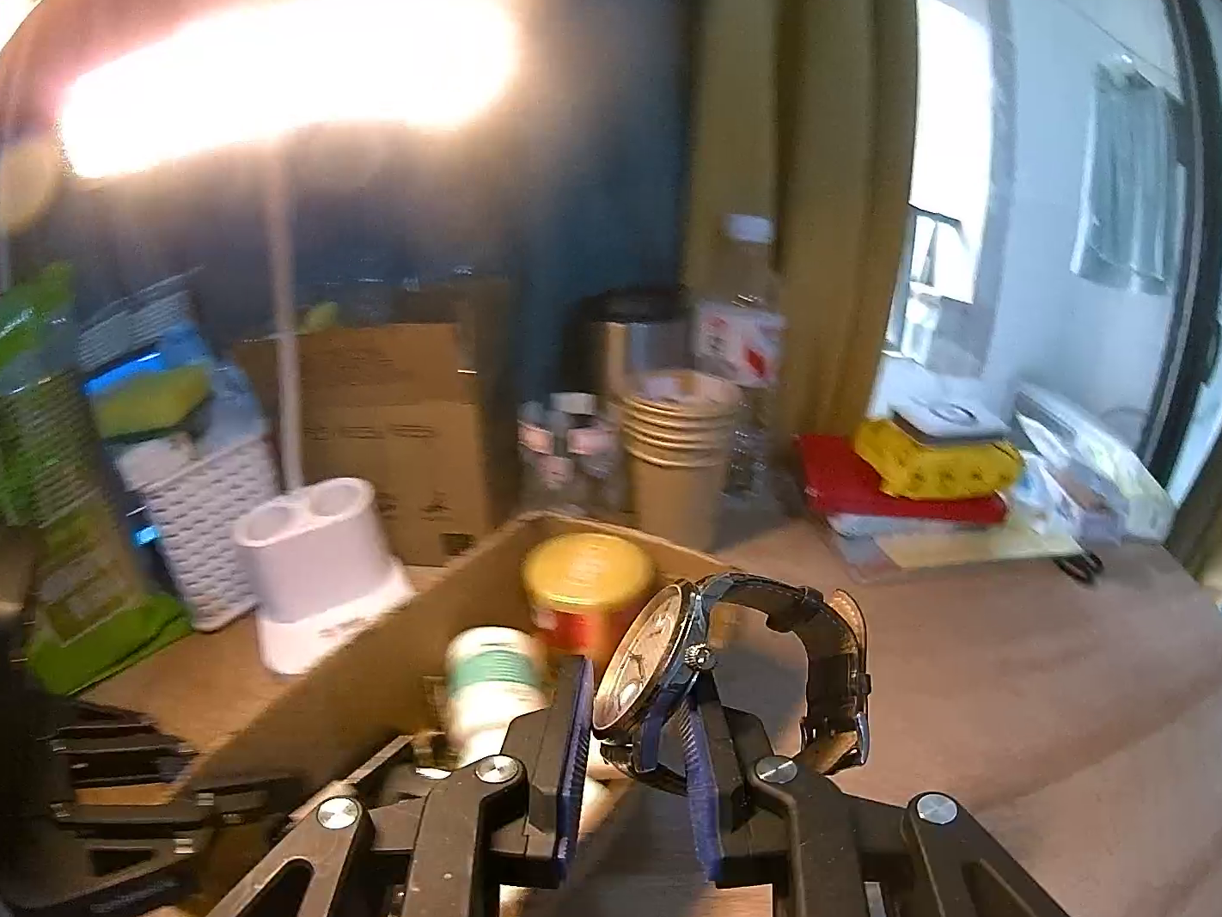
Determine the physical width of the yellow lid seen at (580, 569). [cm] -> I'd estimate 6.1 centimeters.
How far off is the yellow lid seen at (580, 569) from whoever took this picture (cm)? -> I'd estimate 24.7 centimeters.
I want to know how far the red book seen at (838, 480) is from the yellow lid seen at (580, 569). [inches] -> My estimate is 9.4 inches.
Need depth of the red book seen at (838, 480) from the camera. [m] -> The camera is 0.388 meters from the red book seen at (838, 480).
